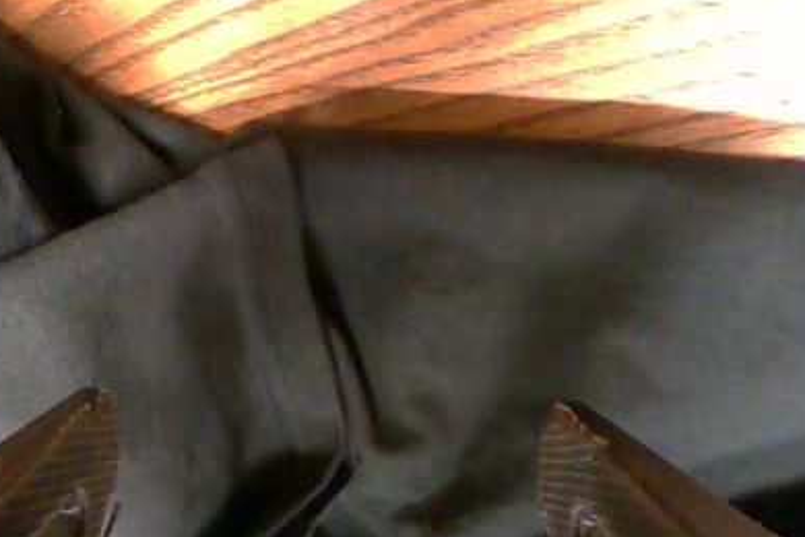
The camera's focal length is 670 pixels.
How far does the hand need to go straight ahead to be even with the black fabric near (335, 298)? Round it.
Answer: about 7 centimetres
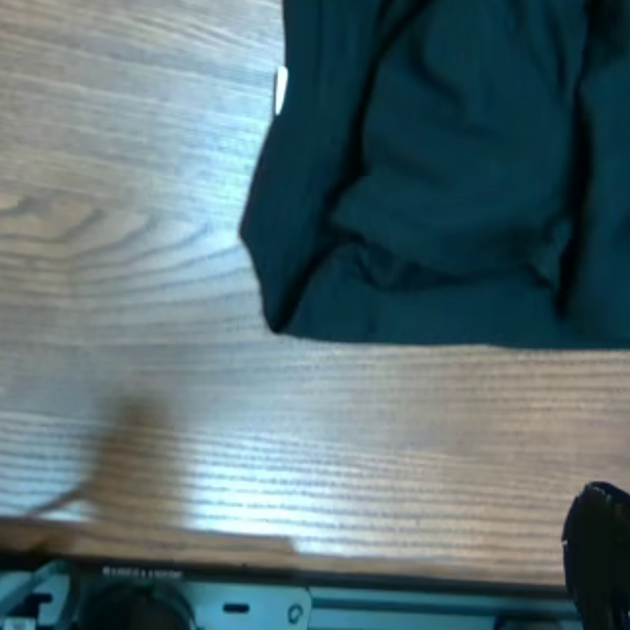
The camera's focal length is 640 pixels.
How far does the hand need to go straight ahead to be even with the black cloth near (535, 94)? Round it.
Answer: about 31 centimetres
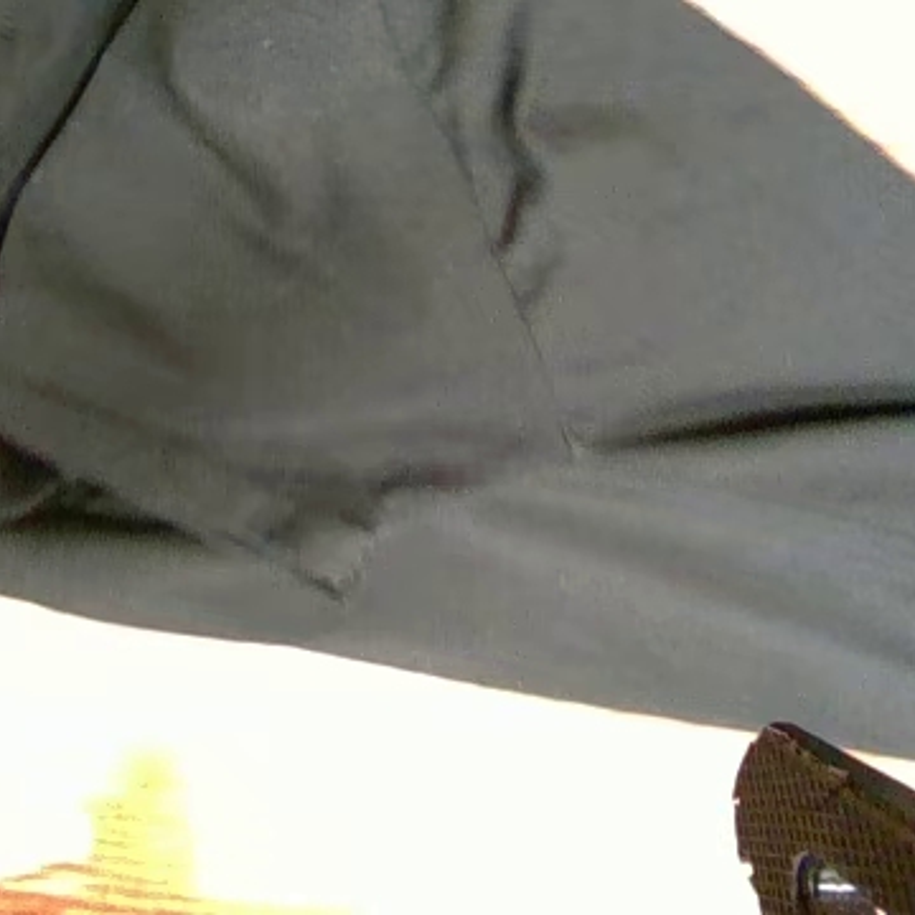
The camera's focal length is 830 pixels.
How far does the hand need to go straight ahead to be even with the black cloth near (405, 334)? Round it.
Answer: about 18 centimetres
